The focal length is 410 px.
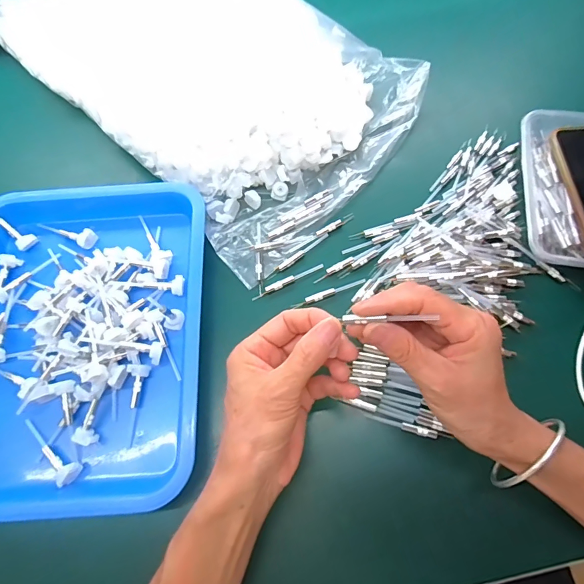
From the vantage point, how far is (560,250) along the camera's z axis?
360 millimetres

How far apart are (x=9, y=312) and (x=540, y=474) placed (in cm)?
44.8

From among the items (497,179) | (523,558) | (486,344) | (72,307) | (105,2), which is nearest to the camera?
(486,344)

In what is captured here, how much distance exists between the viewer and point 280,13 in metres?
0.467

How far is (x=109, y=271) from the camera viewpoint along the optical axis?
0.381 metres

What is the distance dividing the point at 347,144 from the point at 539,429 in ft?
1.017

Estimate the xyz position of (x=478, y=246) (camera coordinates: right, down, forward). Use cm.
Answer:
(17.4, -4.3, 37.2)

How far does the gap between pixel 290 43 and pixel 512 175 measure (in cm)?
29.2

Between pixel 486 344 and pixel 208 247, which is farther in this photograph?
pixel 208 247

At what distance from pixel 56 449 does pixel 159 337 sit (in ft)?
0.381

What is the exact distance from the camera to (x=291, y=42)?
0.464 metres

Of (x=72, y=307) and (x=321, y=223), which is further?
(x=321, y=223)

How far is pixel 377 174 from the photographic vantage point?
0.428m

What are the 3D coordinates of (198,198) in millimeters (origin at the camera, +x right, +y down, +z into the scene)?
(-91, -91, 393)

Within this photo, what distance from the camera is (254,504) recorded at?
0.840ft

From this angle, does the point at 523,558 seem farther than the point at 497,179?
No

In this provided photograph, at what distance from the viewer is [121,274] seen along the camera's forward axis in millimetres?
381

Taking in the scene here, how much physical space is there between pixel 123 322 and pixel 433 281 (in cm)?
27.5

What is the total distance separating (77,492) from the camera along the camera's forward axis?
32.5 centimetres

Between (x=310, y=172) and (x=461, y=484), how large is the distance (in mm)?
320

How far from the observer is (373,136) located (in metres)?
0.443

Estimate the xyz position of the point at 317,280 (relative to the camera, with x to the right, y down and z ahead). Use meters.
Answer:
(0.024, -0.011, 0.386)

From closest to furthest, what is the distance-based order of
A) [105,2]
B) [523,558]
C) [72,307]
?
[523,558], [72,307], [105,2]
